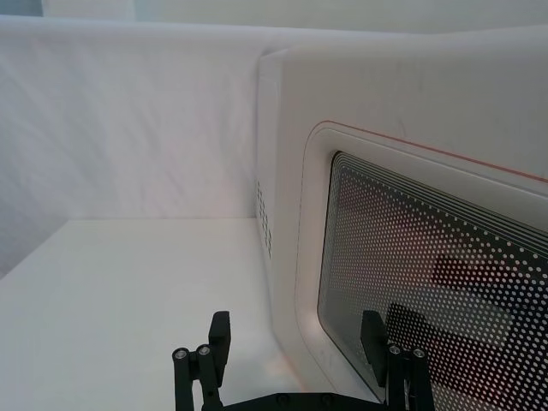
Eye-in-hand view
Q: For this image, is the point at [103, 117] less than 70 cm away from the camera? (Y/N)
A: Y
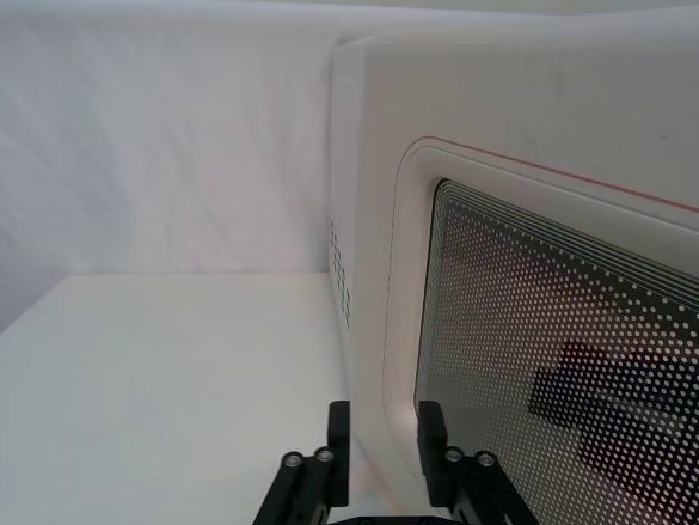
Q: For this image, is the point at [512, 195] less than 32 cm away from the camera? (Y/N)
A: Y
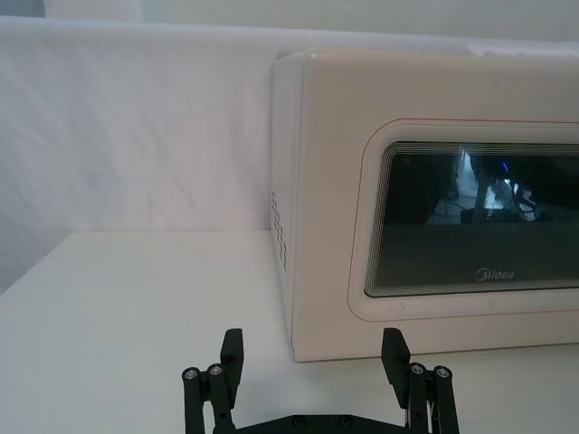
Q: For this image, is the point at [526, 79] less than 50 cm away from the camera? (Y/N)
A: Y
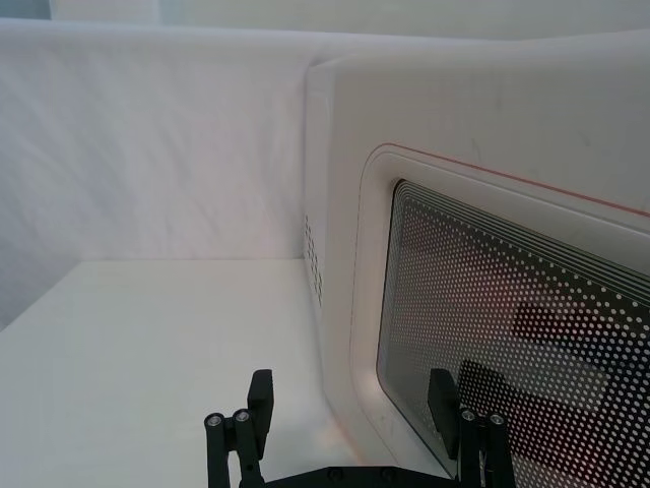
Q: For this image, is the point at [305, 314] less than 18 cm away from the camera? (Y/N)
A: N
